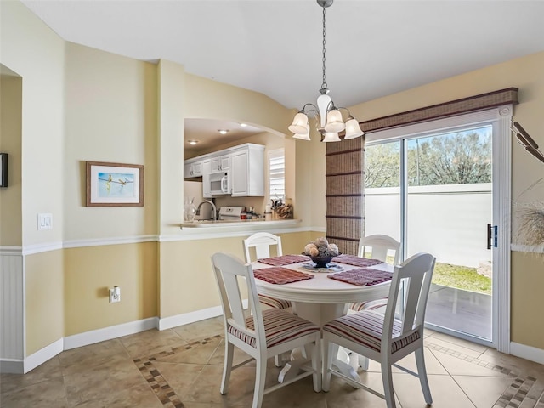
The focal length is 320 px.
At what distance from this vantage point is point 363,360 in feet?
7.96

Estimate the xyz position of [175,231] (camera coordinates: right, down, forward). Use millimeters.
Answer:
(-985, 282, 3283)

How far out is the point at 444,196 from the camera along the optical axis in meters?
3.13

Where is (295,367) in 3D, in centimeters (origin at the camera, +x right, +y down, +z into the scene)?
(17, 117, 229)

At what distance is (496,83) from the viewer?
106 inches

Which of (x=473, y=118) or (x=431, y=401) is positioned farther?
(x=473, y=118)

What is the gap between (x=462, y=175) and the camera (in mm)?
3008

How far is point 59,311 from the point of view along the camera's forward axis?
2719mm

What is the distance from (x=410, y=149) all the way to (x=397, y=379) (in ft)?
7.23

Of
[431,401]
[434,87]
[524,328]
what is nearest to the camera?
[431,401]

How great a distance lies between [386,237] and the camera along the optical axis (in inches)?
114

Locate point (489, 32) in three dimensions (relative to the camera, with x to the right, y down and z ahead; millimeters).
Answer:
(1661, -1310, 2459)

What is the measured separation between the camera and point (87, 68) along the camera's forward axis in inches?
113

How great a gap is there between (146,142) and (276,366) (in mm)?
2383

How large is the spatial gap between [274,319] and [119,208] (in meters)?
1.87

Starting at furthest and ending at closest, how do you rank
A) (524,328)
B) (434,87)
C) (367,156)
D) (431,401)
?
(367,156)
(434,87)
(524,328)
(431,401)

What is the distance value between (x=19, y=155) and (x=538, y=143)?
3.95 metres

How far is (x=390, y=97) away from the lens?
11.4ft

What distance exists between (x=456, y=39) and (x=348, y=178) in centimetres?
167

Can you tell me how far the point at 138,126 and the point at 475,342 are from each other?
3.73 m

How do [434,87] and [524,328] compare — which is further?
[434,87]

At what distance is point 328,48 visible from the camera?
304 cm

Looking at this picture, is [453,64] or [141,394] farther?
[453,64]
